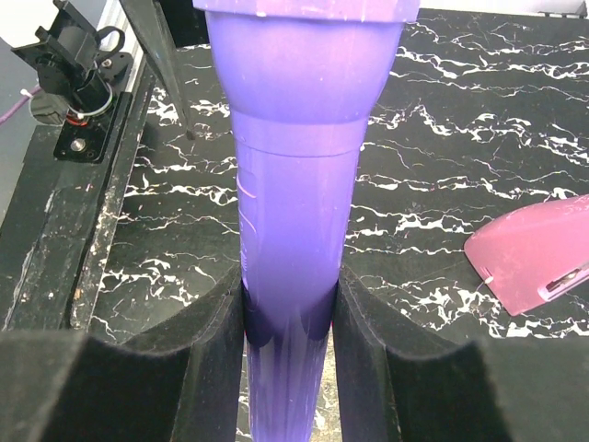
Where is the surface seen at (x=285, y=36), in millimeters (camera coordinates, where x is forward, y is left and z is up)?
(67, 2, 35)

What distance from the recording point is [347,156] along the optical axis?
8.9 centimetres

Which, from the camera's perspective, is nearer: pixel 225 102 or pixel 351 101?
pixel 351 101

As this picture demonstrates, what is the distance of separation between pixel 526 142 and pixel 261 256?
563 mm

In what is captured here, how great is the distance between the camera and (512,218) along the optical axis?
1.330 feet

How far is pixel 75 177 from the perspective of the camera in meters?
0.506

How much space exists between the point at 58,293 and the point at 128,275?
0.298 ft

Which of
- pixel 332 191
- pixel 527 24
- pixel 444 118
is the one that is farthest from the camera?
pixel 527 24

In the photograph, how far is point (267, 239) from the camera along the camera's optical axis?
98 mm

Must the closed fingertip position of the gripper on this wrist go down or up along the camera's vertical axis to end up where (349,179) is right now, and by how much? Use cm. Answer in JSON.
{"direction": "up", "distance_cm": 3.2}

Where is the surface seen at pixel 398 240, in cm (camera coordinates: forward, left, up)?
(47.3, -13.5, -2.1)

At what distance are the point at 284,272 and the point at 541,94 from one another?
630mm

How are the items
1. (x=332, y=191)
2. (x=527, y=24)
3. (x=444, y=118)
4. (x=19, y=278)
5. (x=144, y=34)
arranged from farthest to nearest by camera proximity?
(x=527, y=24), (x=444, y=118), (x=19, y=278), (x=144, y=34), (x=332, y=191)

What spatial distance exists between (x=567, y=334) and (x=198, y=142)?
0.542 meters

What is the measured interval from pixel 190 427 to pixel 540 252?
15.58 inches

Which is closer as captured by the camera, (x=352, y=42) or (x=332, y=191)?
(x=352, y=42)

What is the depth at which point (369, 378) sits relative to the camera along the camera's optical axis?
7.0 cm

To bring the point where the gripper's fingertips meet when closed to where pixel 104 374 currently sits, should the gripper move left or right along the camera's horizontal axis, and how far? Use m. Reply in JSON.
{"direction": "left", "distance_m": 0.020}

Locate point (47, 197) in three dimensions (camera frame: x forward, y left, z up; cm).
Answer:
(49.4, 34.3, 3.8)

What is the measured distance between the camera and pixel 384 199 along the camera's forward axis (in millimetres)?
493

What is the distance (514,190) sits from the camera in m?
0.498

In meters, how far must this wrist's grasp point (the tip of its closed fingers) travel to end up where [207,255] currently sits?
0.337

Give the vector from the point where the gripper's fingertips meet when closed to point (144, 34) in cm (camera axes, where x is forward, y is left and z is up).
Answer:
(5.0, 8.2, 12.6)

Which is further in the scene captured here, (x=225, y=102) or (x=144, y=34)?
(x=225, y=102)

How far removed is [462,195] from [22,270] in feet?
1.936

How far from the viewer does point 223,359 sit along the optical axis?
87mm

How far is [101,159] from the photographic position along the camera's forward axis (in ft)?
1.690
